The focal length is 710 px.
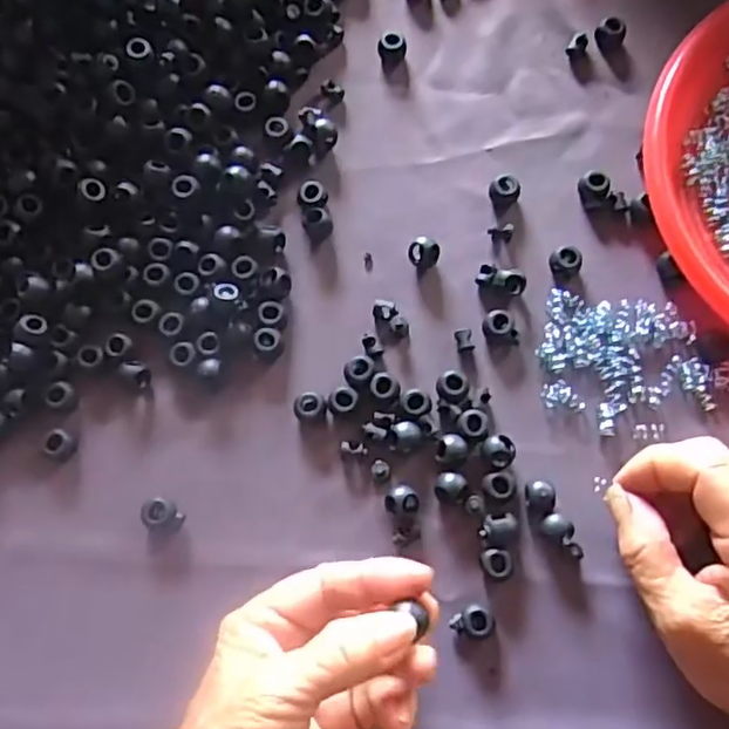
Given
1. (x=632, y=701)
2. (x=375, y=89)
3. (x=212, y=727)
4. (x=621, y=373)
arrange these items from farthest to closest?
(x=375, y=89)
(x=621, y=373)
(x=632, y=701)
(x=212, y=727)

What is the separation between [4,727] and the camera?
311 millimetres

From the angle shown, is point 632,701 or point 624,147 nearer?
point 632,701

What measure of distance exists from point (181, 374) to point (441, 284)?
136 mm

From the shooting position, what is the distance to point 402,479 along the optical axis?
331 mm

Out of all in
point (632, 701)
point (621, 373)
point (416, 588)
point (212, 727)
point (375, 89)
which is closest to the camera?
point (212, 727)

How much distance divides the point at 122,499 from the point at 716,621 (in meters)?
0.256

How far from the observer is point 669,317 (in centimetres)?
34.3

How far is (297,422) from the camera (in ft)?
1.112

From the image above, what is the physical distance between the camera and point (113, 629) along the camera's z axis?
0.320 m

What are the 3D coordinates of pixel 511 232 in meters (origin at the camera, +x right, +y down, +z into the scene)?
(0.074, -0.066, 0.354)

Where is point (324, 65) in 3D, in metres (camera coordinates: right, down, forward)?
(-0.022, -0.162, 0.383)

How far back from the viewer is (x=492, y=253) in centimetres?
35.7

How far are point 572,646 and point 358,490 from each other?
0.117 m

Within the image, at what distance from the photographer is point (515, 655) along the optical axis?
314 millimetres

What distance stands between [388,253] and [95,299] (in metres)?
0.146

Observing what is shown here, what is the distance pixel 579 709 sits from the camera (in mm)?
306

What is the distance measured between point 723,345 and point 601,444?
76mm

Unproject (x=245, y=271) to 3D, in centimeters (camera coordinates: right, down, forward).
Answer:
(-5.8, -4.6, 34.7)

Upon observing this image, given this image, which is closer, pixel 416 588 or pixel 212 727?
pixel 212 727

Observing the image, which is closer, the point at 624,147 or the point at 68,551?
the point at 68,551

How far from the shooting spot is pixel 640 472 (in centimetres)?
29.2

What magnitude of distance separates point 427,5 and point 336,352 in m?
0.204
